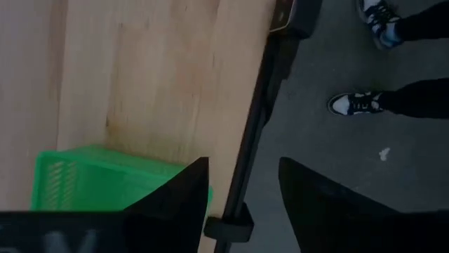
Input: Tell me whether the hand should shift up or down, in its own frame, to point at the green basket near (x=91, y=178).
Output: Down.
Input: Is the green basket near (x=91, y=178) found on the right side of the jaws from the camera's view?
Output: Nope.
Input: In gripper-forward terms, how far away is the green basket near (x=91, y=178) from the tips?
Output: 0.122 m.
